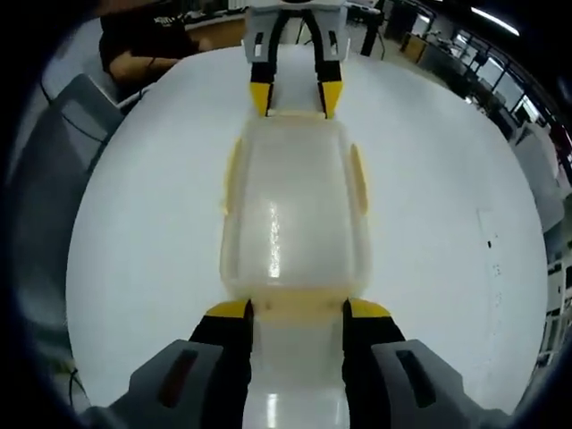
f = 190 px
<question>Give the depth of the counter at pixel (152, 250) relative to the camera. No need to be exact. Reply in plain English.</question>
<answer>The distance between the lens and the counter at pixel (152, 250) is 13 cm.</answer>
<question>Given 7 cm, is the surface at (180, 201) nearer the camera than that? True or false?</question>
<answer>False</answer>
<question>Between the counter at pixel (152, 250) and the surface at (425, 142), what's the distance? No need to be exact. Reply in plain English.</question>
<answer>The vector from the counter at pixel (152, 250) to the surface at (425, 142) has a length of 35 cm.</answer>
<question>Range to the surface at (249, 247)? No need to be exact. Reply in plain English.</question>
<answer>The distance between the lens and the surface at (249, 247) is 13 cm.</answer>
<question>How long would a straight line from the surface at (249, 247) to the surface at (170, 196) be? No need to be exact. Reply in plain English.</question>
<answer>Measured in 3D, the distance from the surface at (249, 247) to the surface at (170, 196) is 10 cm.</answer>
